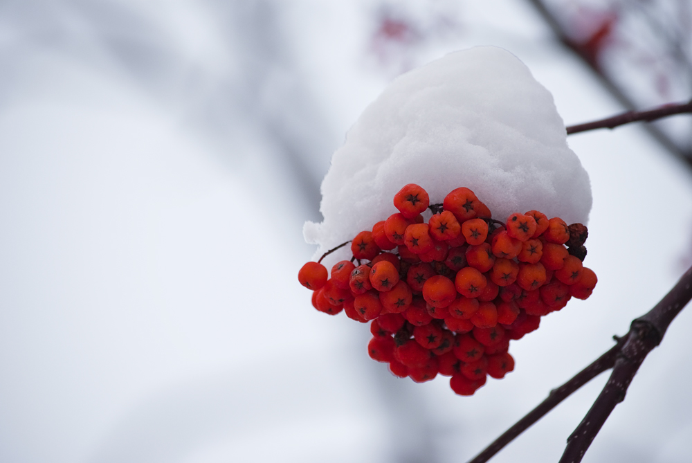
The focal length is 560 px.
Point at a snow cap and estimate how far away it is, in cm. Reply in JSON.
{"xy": [452, 148], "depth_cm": 15.1}
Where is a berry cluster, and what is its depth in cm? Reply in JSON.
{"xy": [452, 285], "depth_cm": 14.7}
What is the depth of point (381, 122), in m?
0.17
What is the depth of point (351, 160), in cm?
17.1
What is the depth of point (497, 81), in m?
0.17
